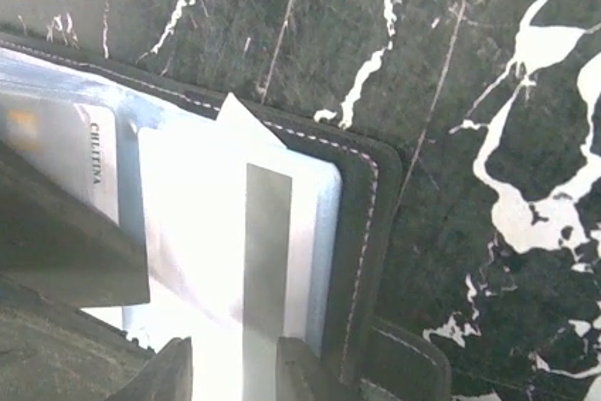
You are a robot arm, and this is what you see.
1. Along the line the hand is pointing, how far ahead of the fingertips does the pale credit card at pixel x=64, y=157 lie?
~5.1 centimetres.
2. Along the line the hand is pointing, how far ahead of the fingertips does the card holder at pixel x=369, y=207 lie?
~1.1 centimetres.
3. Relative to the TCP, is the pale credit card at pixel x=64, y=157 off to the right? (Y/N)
N.
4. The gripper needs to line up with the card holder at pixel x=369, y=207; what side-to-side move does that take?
Right 2.9 centimetres.
